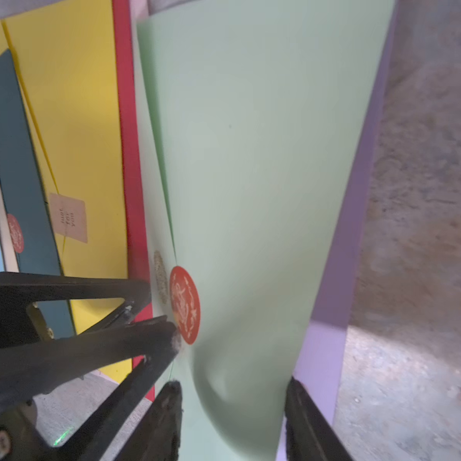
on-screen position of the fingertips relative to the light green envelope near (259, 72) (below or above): Below.
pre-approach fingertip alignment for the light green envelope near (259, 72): Right: 0.9 centimetres; up: 9.8 centimetres.
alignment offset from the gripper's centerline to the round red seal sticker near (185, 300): Left: 2.4 centimetres; up: 0.3 centimetres.
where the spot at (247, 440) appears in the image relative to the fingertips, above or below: Below.
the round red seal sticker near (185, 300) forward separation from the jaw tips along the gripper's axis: 4.6 centimetres.
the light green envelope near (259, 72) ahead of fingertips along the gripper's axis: 4.4 centimetres.
